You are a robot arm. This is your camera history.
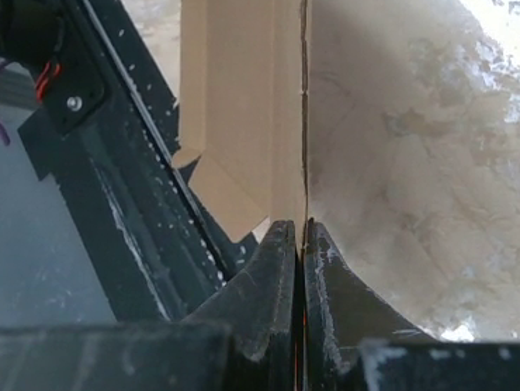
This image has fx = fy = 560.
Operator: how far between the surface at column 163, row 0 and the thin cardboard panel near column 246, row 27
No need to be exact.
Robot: about 24 cm
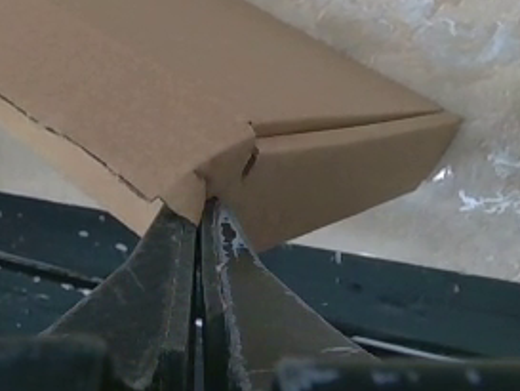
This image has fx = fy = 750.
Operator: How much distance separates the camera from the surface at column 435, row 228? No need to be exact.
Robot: about 28 cm
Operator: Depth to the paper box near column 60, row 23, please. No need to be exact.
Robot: about 17 cm
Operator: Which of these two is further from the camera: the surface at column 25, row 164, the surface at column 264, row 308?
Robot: the surface at column 25, row 164
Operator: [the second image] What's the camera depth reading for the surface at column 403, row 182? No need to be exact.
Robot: about 24 cm
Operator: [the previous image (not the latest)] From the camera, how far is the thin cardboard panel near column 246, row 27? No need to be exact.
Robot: about 29 cm
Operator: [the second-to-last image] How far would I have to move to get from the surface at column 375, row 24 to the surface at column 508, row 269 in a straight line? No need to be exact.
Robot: about 20 cm
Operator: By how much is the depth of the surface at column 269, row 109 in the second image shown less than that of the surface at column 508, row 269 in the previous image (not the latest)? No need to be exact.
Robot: 17 cm
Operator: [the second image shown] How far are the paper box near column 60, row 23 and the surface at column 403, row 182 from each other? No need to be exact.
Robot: about 12 cm
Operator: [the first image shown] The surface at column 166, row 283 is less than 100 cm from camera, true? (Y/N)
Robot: Y
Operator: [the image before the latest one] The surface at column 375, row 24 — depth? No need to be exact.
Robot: about 40 cm
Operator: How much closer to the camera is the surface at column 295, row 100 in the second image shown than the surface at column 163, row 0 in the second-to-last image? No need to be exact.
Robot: 31 cm
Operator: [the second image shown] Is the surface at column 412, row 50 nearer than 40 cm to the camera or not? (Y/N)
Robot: Y
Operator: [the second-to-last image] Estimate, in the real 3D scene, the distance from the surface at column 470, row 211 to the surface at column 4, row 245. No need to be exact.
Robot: about 45 cm
